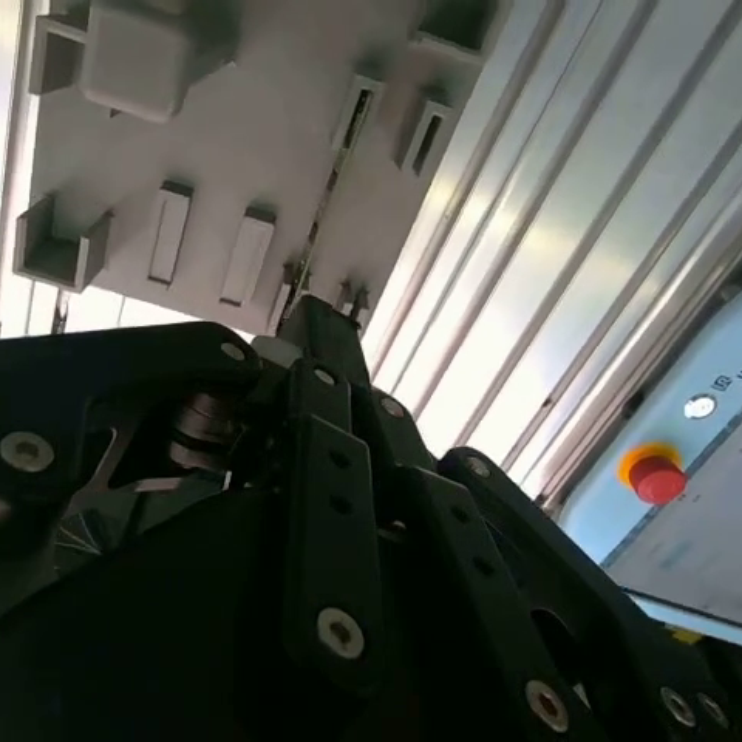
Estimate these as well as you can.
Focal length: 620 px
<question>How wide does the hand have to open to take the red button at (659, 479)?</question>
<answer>26 millimetres</answer>
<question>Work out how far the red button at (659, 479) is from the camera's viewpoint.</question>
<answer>363 millimetres</answer>
